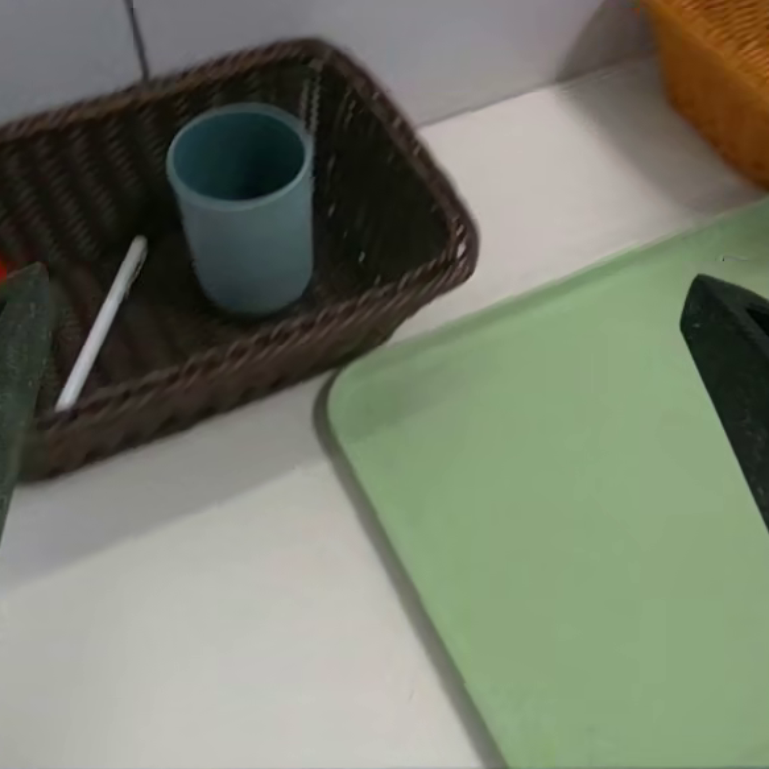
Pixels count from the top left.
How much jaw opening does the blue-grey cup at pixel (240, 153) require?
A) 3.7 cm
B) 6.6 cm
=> B)
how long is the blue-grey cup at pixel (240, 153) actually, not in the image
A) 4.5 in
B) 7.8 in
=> A)
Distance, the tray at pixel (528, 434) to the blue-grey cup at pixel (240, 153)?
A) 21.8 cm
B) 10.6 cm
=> A)
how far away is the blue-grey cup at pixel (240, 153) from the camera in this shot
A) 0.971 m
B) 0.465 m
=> B)
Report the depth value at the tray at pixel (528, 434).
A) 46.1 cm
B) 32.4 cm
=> A)
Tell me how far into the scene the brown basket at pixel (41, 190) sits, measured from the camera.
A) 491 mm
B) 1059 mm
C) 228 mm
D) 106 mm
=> A)
